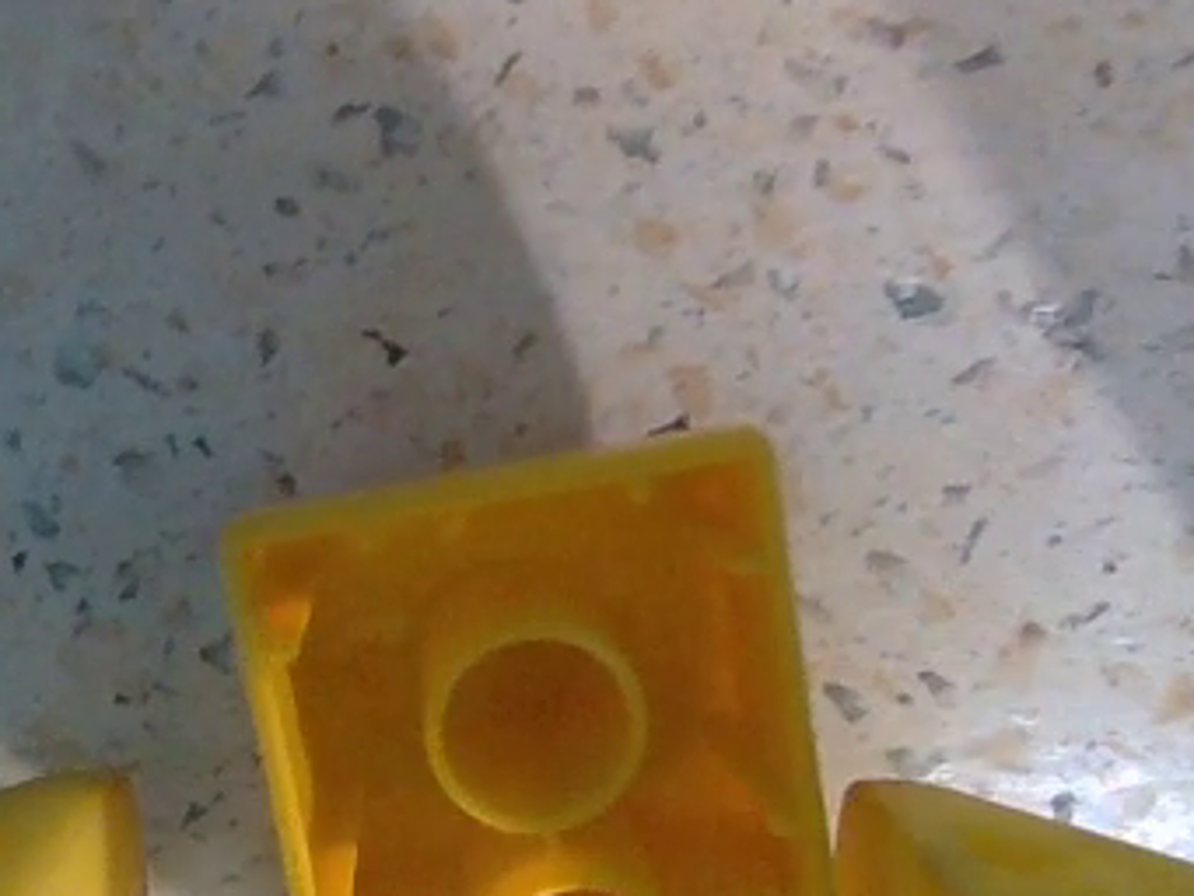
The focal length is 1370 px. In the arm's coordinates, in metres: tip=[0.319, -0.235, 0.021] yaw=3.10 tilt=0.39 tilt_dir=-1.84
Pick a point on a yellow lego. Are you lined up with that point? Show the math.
Yellow lego: pixel (554, 810)
Where the gripper would land: (484, 852)
Offset right in the image ~ 0.003 m
Offset up in the image ~ 0.008 m
Image right, in the arm's axes = (cos(yaw), sin(yaw)) = (cos(3.10), sin(3.10)) = (-0.999, 0.042)
Image up, in the arm's axes = (-sin(yaw), cos(yaw)) = (-0.042, -0.999)
Move = offset right * image right + offset up * image up = 0.003 * (-0.999, 0.042) + 0.008 * (-0.042, -0.999) = (-0.003, -0.008) m
Goal = tip + move = (0.319, -0.235) + (-0.003, -0.008) = (0.316, -0.243) m
Length of the move = sqrt((-0.003)**2 + (-0.008)**2) = 0.009 m
Lined up (within 0.02 m)? 0.009 < 0.02, so yes
